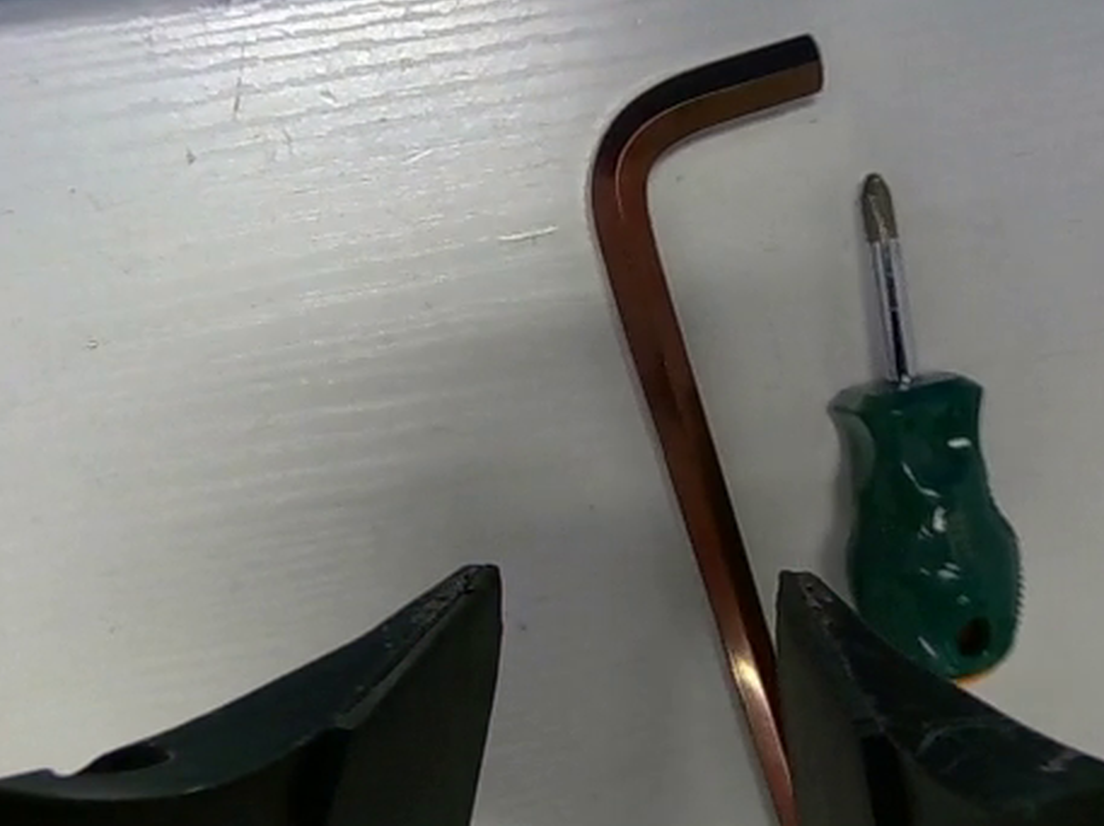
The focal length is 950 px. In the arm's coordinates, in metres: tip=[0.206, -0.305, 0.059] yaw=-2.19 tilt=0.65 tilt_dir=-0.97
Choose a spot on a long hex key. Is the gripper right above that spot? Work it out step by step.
Long hex key: pixel (699, 100)
Spot straight below the gripper: (588, 511)
Gap right in the image ≈ 0.020 m
Gap up in the image ≈ 0.077 m
Image right, in the arm's axes = (cos(yaw), sin(yaw)) = (cos(-2.19), sin(-2.19)) = (-0.580, -0.814)
Image up, in the arm's axes = (-sin(yaw), cos(yaw)) = (0.814, -0.580)
Move = gap right × image right + gap up × image up = 0.020 × (-0.580, -0.814) + 0.077 × (0.814, -0.580) = (0.051, -0.061) m
Target = tip + move = (0.206, -0.305) + (0.051, -0.061) = (0.257, -0.366) m
Distance to move = √(0.051² + (-0.061)²) = 0.080 m
Lined up (within 0.02 m)? 0.080 ≥ 0.02, so no
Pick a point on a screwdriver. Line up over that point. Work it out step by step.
Screwdriver: pixel (931, 542)
Spot straight below the gripper: (588, 511)
Gap right in the image ≈ 0.059 m
Gap up in the image ≈ -0.002 m
Image right, in the arm's axes = (cos(yaw), sin(yaw)) = (cos(-2.19), sin(-2.19)) = (-0.580, -0.814)
Image up, in the arm's axes = (-sin(yaw), cos(yaw)) = (0.814, -0.580)
Move = gap right × image right + gap up × image up = 0.059 × (-0.580, -0.814) + (-0.002) × (0.814, -0.580) = (-0.036, -0.047) m
Target = tip + move = (0.206, -0.305) + (-0.036, -0.047) = (0.170, -0.352) m
Distance to move = √((-0.036)² + (-0.047)²) = 0.059 m
Lined up before the move (within 0.02 m)? 0.059 ≥ 0.02, so no
